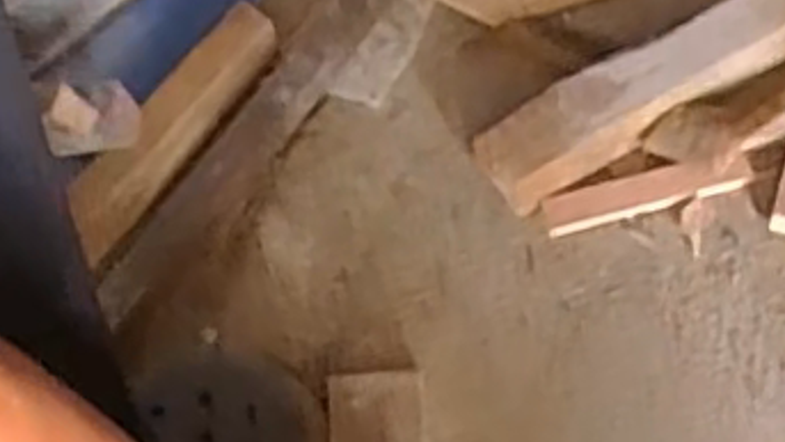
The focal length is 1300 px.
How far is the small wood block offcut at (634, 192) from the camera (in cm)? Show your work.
Edge pixels: (541, 220), (750, 165)
Physical size ~ 12.7 cm
Apparent size = sqrt((750 - 541)**2 + (220 - 165)**2) = 216 px
Distance = focal length * physical size / apparent size = 1300 * 12.7 / 216 = 76.4 cm
